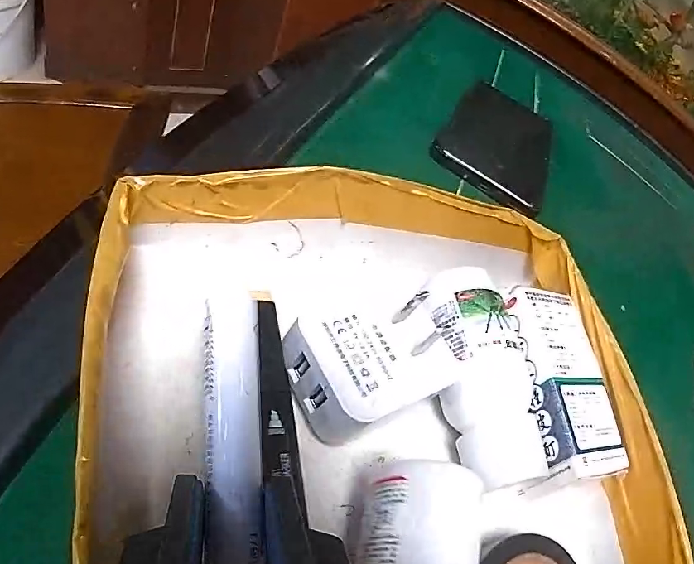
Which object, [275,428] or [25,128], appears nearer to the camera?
[275,428]

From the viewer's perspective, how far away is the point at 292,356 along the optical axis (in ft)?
0.476

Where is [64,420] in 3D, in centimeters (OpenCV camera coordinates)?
(-8.2, 4.0, 12.8)

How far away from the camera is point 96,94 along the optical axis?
0.642 m

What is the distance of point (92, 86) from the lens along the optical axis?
25.62 inches

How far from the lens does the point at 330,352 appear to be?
142 millimetres

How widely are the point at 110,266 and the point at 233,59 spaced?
141.6 cm

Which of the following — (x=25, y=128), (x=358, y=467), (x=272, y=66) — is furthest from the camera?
(x=25, y=128)

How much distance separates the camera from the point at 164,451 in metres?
0.124

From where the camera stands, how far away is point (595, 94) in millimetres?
547

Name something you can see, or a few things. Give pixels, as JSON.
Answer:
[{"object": "clear plastic ruler-like strip", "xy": [229, 417]}]

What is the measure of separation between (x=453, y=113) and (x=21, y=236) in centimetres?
43.5

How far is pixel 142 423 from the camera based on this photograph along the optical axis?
0.412ft

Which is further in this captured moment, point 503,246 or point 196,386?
point 503,246

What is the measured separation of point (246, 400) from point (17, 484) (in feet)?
0.233

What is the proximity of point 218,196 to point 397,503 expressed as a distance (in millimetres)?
104

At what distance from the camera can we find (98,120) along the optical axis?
605mm

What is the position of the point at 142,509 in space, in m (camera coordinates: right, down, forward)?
(-0.051, 0.058, 0.112)
